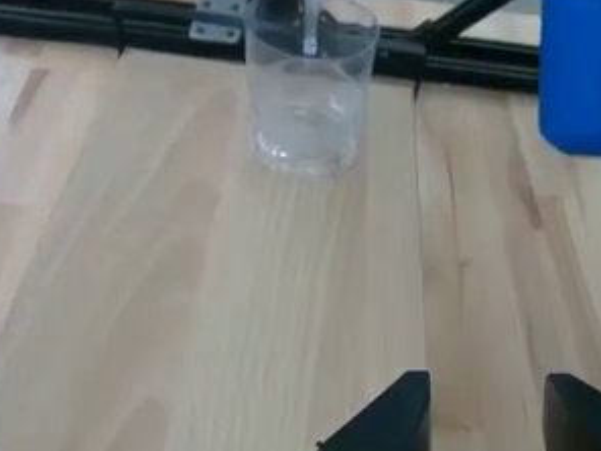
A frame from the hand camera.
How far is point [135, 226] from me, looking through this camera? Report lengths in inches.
14.5 inches
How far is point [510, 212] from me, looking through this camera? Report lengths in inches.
24.4 inches
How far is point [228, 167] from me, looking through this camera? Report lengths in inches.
16.1 inches
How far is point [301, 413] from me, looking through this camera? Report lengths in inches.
11.7 inches
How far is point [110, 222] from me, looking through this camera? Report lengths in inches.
14.6 inches
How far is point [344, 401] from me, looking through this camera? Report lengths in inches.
11.9 inches
